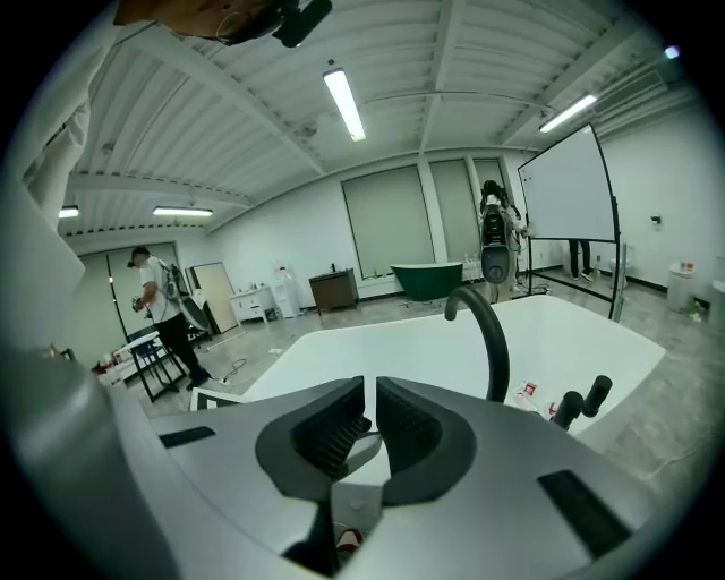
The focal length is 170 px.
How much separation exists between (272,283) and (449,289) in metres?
5.628

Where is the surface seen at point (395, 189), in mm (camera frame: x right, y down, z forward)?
(983, -3041, 4755)

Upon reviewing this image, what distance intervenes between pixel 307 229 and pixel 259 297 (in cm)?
288.8

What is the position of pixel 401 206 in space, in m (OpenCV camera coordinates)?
(1.153, -2.513, 4.853)

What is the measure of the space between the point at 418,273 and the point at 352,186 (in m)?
3.374

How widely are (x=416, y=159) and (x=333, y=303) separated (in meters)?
5.122

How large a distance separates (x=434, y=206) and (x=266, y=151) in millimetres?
4909

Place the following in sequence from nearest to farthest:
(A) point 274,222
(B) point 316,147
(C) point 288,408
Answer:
1. (C) point 288,408
2. (B) point 316,147
3. (A) point 274,222

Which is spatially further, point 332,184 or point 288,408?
point 332,184

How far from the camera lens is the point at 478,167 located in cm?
422.5

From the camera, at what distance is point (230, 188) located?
4126mm

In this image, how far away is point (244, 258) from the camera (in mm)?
5577

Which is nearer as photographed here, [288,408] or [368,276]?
[288,408]

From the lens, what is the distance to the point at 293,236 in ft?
17.148

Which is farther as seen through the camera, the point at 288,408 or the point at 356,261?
the point at 356,261

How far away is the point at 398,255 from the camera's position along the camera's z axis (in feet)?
16.937

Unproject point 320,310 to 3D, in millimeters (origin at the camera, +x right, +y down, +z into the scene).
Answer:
(-1352, 677, 5169)

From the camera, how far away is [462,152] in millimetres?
4141

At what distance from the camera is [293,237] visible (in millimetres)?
5231

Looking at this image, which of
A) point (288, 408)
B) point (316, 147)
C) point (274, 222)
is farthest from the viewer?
point (274, 222)

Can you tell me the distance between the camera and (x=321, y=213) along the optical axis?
501.4cm

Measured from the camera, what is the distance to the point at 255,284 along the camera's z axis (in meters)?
5.721

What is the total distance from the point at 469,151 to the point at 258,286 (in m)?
8.606
